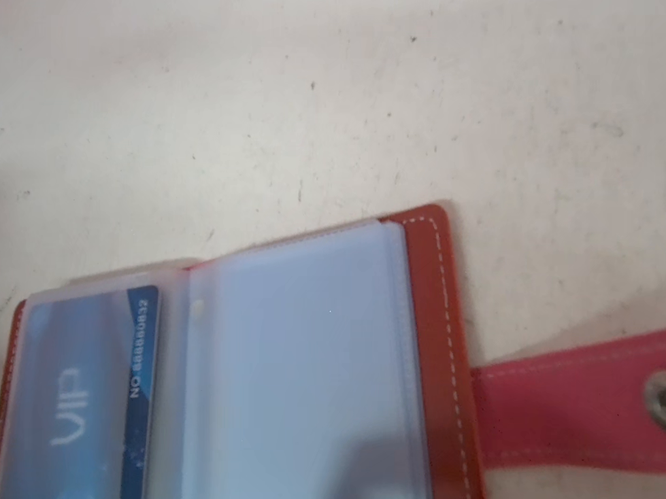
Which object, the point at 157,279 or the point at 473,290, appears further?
the point at 157,279

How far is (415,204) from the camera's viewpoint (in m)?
0.132

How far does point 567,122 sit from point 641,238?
3.6cm

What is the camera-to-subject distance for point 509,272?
4.56 inches

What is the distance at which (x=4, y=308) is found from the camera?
0.192 m

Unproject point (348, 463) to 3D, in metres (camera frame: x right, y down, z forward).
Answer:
(0.004, 0.050, 0.112)

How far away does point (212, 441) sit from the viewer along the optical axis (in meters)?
0.129

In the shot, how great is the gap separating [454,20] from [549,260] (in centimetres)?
8.0

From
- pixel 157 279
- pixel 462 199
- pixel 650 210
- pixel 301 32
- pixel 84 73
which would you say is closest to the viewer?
pixel 650 210

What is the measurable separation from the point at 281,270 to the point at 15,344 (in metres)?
0.103

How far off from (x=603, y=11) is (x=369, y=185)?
81mm

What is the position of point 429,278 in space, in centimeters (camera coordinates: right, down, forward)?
(2.6, 0.7, 11.9)

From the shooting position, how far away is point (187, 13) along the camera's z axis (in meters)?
0.202

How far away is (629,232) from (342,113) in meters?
0.091

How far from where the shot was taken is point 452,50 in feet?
0.469

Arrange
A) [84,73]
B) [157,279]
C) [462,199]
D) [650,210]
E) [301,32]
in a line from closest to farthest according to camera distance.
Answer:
[650,210], [462,199], [157,279], [301,32], [84,73]

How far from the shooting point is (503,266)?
0.384 feet

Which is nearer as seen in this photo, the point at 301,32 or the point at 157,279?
the point at 157,279

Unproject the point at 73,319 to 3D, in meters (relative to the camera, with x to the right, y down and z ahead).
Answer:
(-0.085, 0.022, 0.158)

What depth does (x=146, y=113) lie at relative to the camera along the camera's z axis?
19.2 cm

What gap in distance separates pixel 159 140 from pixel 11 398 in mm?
97

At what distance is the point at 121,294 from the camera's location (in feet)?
0.501

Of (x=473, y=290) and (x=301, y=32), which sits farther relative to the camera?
(x=301, y=32)
